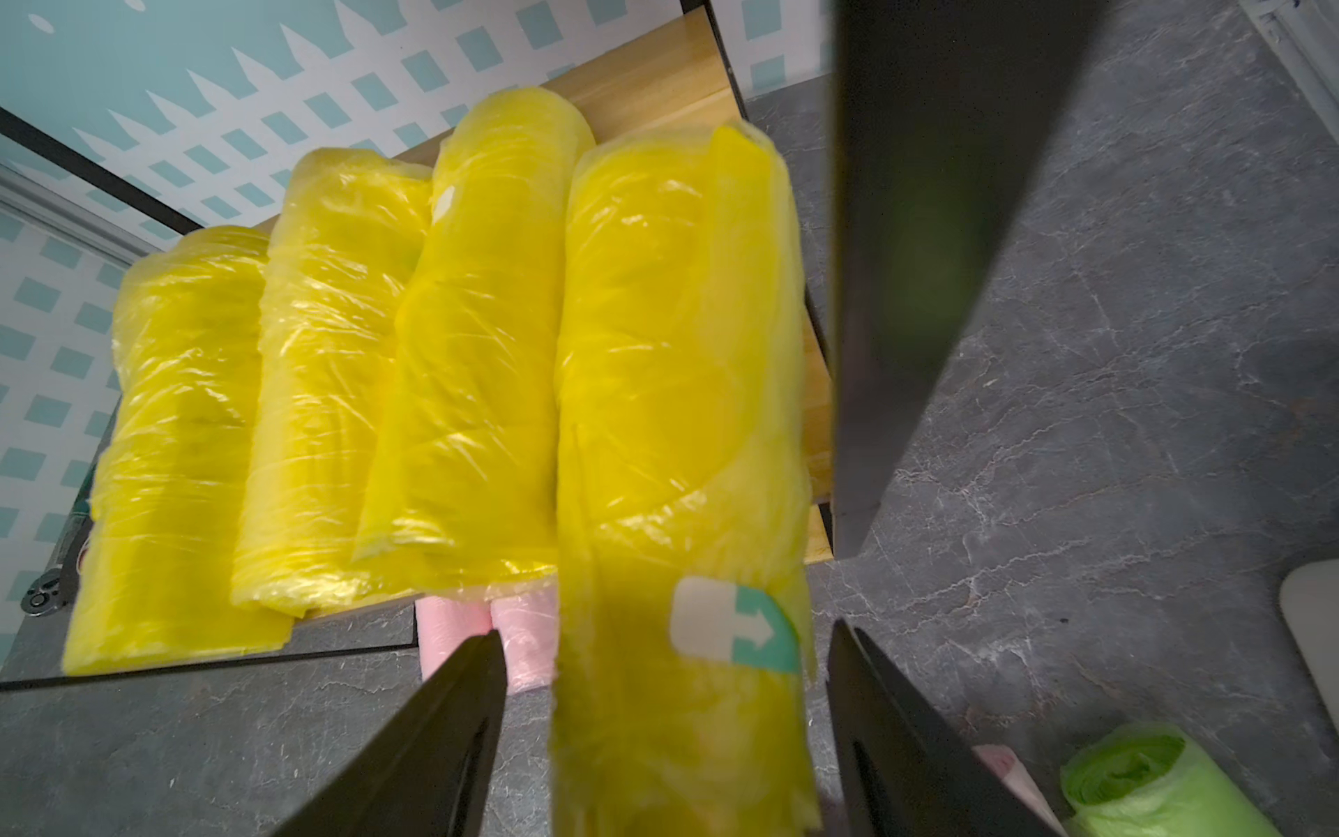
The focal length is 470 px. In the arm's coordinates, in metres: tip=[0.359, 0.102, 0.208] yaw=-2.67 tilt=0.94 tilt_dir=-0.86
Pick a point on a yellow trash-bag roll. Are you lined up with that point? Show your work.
Yellow trash-bag roll: pixel (155, 614)
Where the gripper would land, going straight down: (662, 672)
Error right in the picture ≈ -0.139 m
Error up in the picture ≈ 0.009 m
Picture right, in the arm's axes = (cos(yaw), sin(yaw)) = (cos(-2.67), sin(-2.67)) = (-0.891, -0.454)
Picture up, in the arm's axes = (-sin(yaw), cos(yaw)) = (0.454, -0.891)
Move = error right · picture right + error up · picture up = -0.139 · (-0.891, -0.454) + 0.009 · (0.454, -0.891) = (0.128, 0.055) m
Goal = tip + move = (0.359, 0.102) + (0.128, 0.055) = (0.487, 0.157) m
Length of the move = √(0.128² + 0.055²) = 0.139 m
Lined up (within 0.02 m)? 0.139 ≥ 0.02, so no
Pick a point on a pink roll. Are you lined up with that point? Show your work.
Pink roll: pixel (448, 620)
Where the gripper would land, going straight down: (662, 672)
Error right in the picture ≈ -0.176 m
Error up in the picture ≈ 0.013 m
Picture right, in the arm's axes = (cos(yaw), sin(yaw)) = (cos(-2.67), sin(-2.67)) = (-0.891, -0.454)
Picture up, in the arm's axes = (-sin(yaw), cos(yaw)) = (0.454, -0.891)
Move = error right · picture right + error up · picture up = -0.176 · (-0.891, -0.454) + 0.013 · (0.454, -0.891) = (0.163, 0.068) m
Goal = tip + move = (0.359, 0.102) + (0.163, 0.068) = (0.522, 0.170) m
Length of the move = √(0.163² + 0.068²) = 0.177 m
Lined up (within 0.02 m)? 0.177 ≥ 0.02, so no
